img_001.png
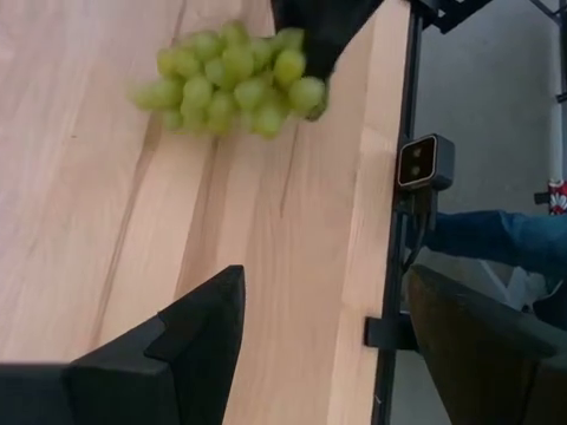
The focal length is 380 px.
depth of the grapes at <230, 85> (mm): 256
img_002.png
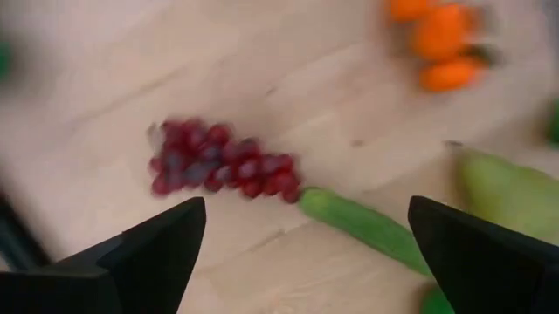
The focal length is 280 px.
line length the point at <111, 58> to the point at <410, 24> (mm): 273
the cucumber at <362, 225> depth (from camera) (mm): 261
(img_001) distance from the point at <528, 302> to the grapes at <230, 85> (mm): 1515
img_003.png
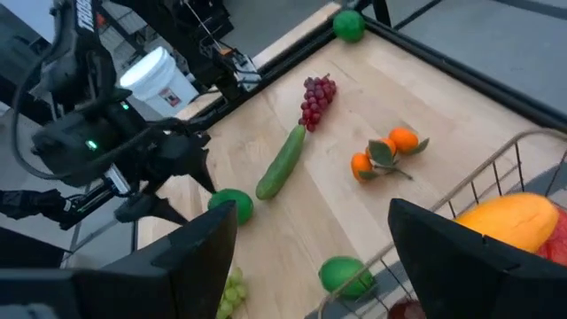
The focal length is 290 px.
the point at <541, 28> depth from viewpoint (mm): 1432
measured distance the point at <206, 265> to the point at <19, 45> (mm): 6014
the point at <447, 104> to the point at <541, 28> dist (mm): 1529
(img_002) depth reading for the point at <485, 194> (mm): 261
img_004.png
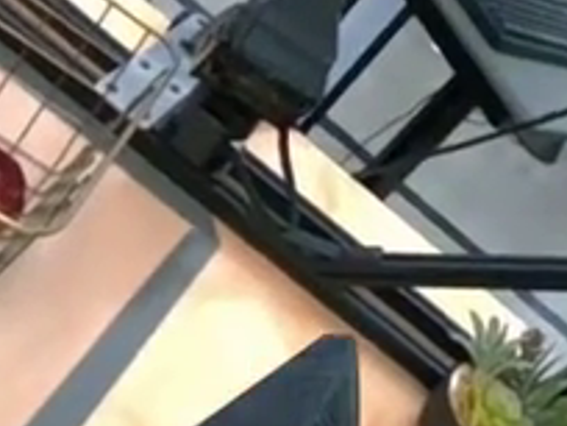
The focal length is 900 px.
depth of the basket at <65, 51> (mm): 725
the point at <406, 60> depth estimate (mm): 2969
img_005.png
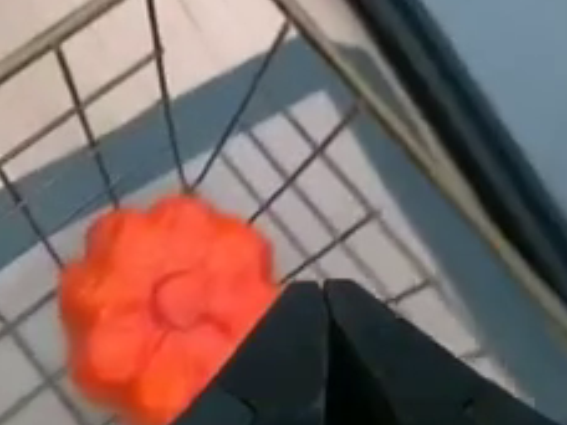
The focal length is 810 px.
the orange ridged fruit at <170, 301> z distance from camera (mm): 244
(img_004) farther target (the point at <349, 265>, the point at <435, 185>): point at <435, 185>
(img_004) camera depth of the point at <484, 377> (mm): 659
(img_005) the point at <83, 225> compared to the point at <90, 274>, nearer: point at <90, 274>
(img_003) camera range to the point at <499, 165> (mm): 376
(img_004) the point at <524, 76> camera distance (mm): 1142
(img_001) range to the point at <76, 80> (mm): 275
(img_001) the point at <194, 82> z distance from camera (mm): 257
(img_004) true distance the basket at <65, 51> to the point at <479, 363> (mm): 396
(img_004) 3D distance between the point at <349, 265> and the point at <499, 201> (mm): 2334
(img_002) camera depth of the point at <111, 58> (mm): 242
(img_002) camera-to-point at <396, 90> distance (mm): 277
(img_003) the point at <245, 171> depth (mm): 613
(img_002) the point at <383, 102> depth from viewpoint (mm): 277
